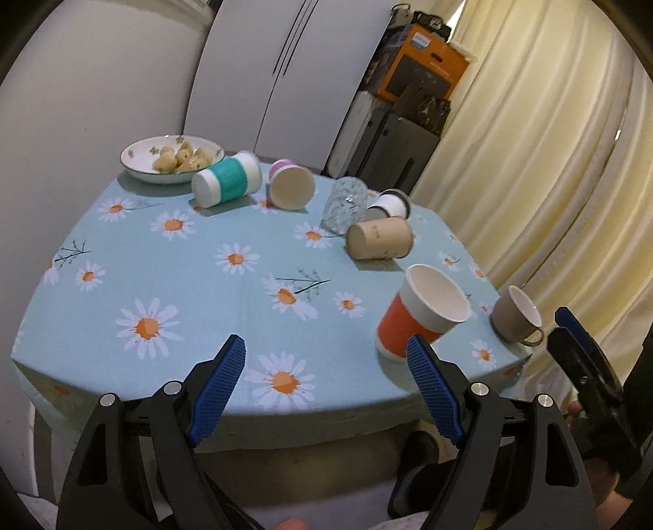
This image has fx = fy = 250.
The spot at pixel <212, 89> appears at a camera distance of 1.096 m.
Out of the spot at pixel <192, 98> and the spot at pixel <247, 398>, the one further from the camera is the spot at pixel <192, 98>.
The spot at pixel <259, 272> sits 0.283 m from the camera.
